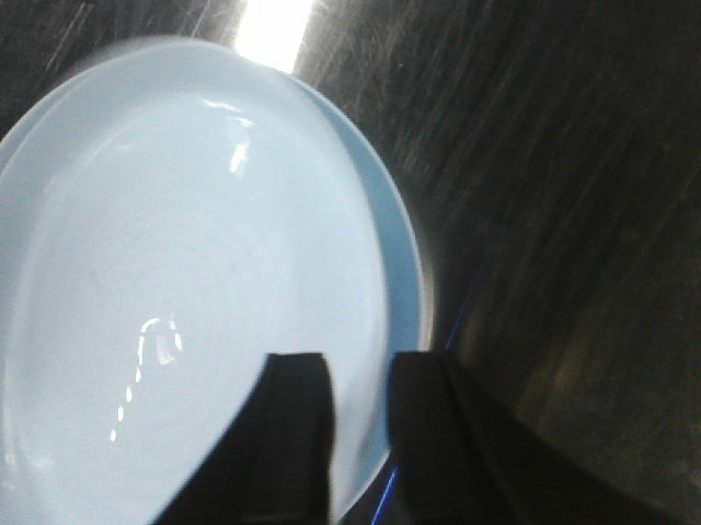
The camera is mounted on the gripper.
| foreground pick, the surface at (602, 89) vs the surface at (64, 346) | The surface at (602, 89). |
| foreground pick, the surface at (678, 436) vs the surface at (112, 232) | The surface at (678, 436). |
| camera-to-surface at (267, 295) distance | 18 cm. |
